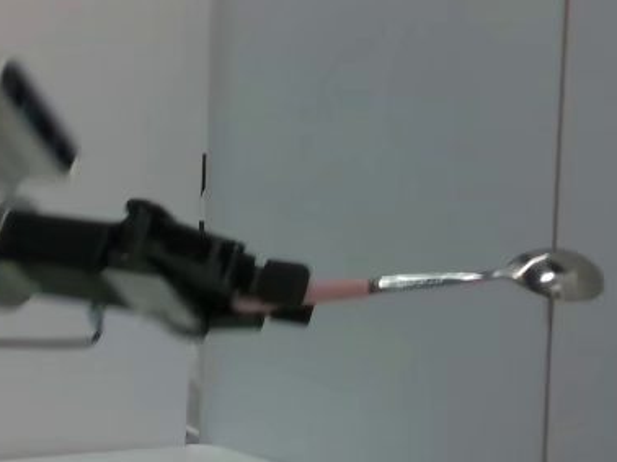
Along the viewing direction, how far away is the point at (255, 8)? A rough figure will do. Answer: The estimated depth of the point at (255, 8) from the camera is 974 mm.
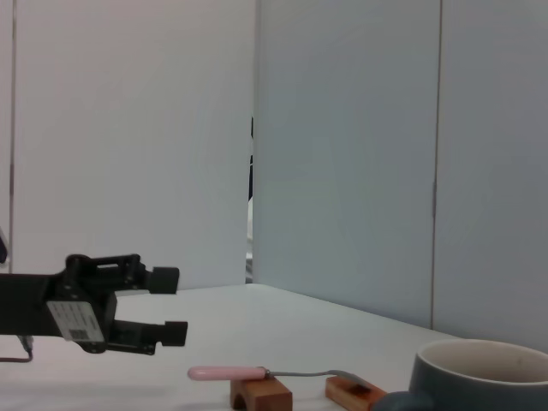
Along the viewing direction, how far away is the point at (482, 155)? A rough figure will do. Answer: The estimated depth of the point at (482, 155) from the camera is 660 mm.
